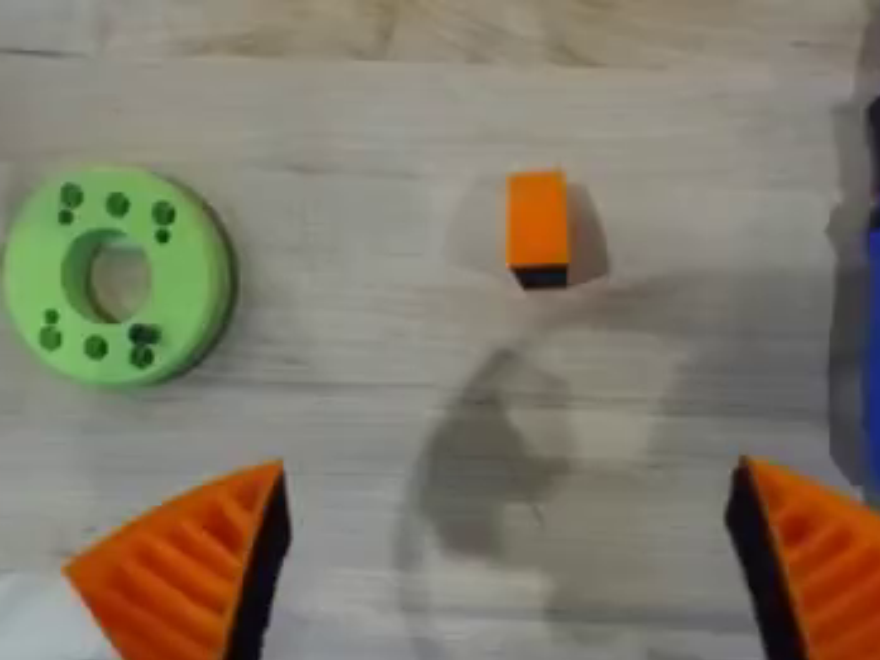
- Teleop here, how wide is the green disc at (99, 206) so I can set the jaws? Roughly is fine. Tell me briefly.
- About 92 mm, judging by the image.
